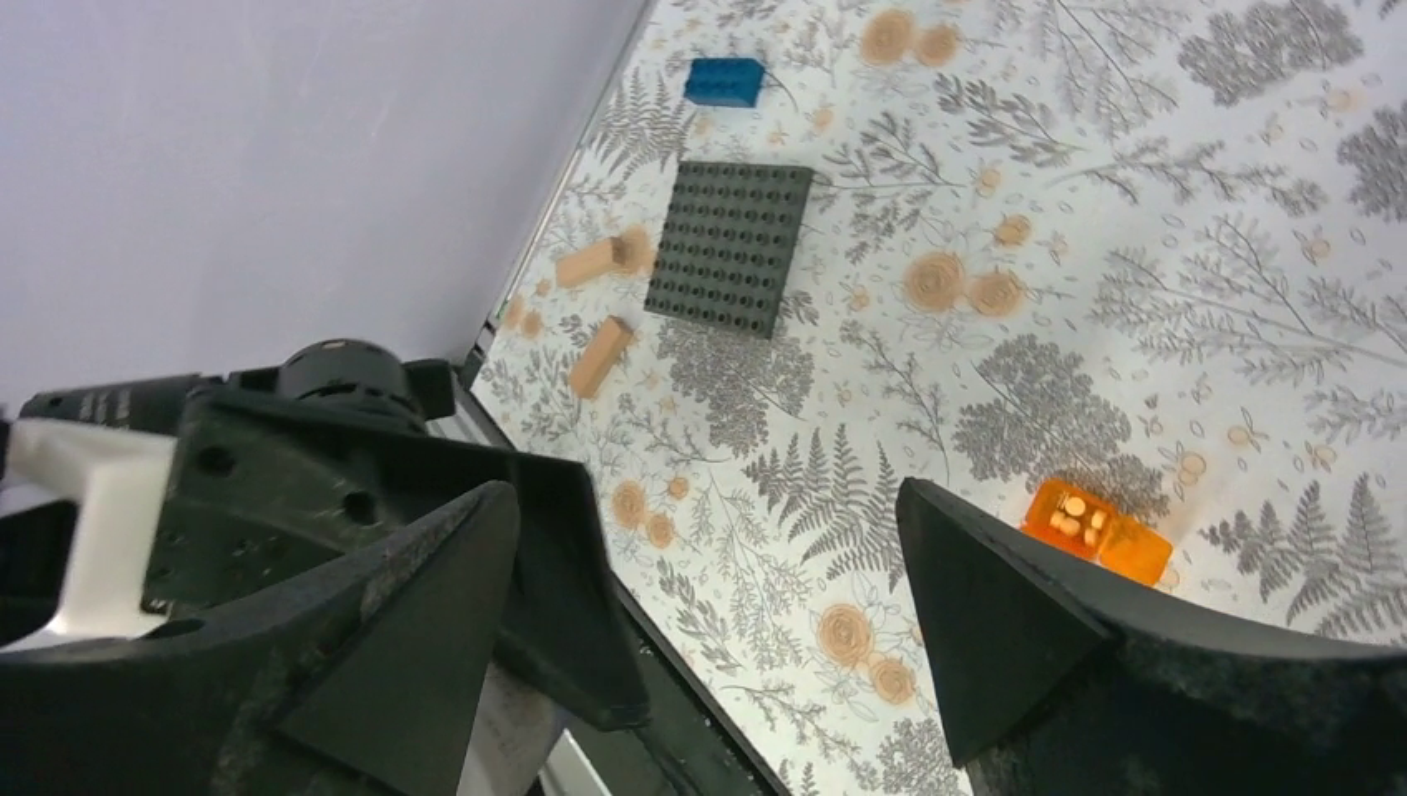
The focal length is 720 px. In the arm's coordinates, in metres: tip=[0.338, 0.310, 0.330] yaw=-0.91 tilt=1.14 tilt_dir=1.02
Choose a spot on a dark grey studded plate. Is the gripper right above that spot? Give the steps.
Dark grey studded plate: at (740, 199)
Spot straight below the gripper: (1060, 502)
Error right in the image ≈ -0.212 m
Error up in the image ≈ 0.234 m
Image right, in the arm's axes = (cos(yaw), sin(yaw)) = (cos(-0.91), sin(-0.91)) = (0.614, -0.790)
Image up, in the arm's axes = (-sin(yaw), cos(yaw)) = (0.790, 0.614)
Move = error right · image right + error up · image up = -0.212 · (0.614, -0.790) + 0.234 · (0.790, 0.614) = (0.055, 0.311) m
New position = tip + move = (0.338, 0.310) + (0.055, 0.311) = (0.393, 0.621) m
Length of the move = √(0.055² + 0.311²) = 0.316 m
Lined up (within 0.02 m)? 0.316 ≥ 0.02, so no
